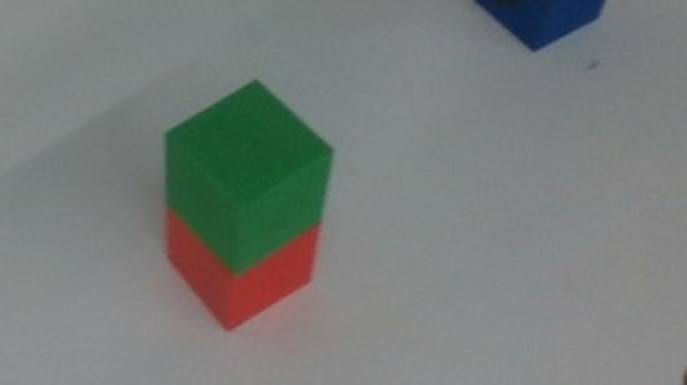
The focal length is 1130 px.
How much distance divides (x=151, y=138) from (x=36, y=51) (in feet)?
0.294

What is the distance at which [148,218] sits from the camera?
21.23 inches

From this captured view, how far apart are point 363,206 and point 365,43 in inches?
4.23

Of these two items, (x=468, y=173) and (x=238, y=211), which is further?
(x=468, y=173)

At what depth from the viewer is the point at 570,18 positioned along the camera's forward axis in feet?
2.069

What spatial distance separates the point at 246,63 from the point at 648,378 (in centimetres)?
25.2

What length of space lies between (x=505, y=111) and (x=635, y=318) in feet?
0.418

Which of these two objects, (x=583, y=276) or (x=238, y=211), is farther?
(x=583, y=276)

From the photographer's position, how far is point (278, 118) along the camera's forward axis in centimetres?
46.2

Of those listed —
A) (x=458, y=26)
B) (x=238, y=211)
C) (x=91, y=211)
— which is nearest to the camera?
(x=238, y=211)

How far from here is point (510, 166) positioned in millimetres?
583

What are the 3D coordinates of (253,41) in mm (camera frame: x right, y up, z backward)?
(-49, 83, -615)

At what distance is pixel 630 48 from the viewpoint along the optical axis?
0.640m

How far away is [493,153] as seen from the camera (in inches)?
23.08

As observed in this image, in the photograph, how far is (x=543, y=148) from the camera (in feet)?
1.944

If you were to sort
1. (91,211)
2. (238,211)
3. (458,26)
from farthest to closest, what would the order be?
(458,26)
(91,211)
(238,211)

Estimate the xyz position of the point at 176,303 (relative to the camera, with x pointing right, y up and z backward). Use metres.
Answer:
(-0.076, -0.051, -0.514)

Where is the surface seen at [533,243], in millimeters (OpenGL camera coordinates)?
(90, -25, -559)

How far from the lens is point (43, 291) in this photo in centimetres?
50.9

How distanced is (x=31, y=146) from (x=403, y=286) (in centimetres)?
19.9

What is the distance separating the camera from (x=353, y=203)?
559 millimetres

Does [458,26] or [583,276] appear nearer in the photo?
[583,276]

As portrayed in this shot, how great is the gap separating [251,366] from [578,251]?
0.555 feet
